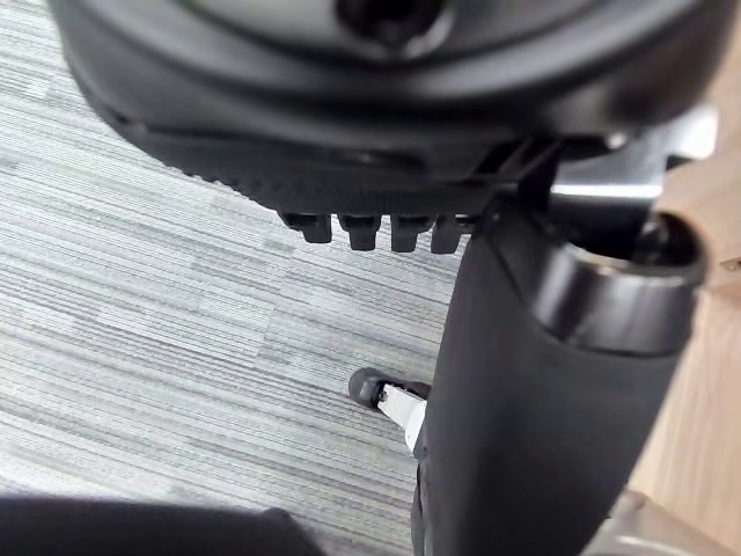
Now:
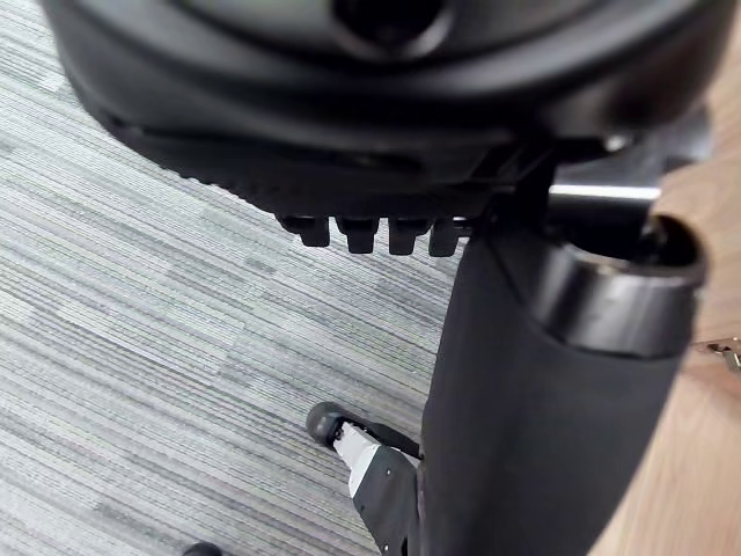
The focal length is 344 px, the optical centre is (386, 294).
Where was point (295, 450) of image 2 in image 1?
[342, 416]
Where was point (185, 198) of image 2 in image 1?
[194, 188]
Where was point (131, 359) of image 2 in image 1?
[175, 353]
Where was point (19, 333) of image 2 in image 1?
[65, 343]
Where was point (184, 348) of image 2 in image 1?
[222, 335]
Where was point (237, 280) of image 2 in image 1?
[260, 264]
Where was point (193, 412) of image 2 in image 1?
[242, 394]
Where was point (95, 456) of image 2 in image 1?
[160, 446]
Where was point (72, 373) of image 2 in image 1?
[123, 373]
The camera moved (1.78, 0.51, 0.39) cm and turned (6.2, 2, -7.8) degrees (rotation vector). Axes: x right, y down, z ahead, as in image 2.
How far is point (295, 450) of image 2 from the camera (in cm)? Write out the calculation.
Same point in image 1: (342, 416)
Lens distortion: small
With the camera's turn undone = (342, 416) rotated by (-6.2, -2, 7.8) degrees = (308, 452)
Shift in x = 308 − 295 = 13 px
Pixels from centre = 308 − 386 = -78 px
Depth = (focal length × move right − pixels from centre × move ahead) ÷ shift = (344 × 1.78 − (-78) × 0.39) ÷ 13 = (612.32 − (-30.42)) ÷ 13 = 642.74 ÷ 13 = 49.4 cm
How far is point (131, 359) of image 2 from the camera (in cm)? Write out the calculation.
Same point in image 1: (175, 353)
Lens distortion: small
With the camera's turn undone = (175, 353) rotated by (-6.2, -2, 7.8) degrees = (145, 362)
Shift in x = 145 − 131 = 14 px
Pixels from centre = 145 − 386 = -241 px
Depth = (focal length × move right − pixels from centre × move ahead) ÷ shift = (344 × 1.78 − (-241) × 0.39) ÷ 14 = (612.32 − (-93.99)) ÷ 14 = 706.31 ÷ 14 = 50.5 cm
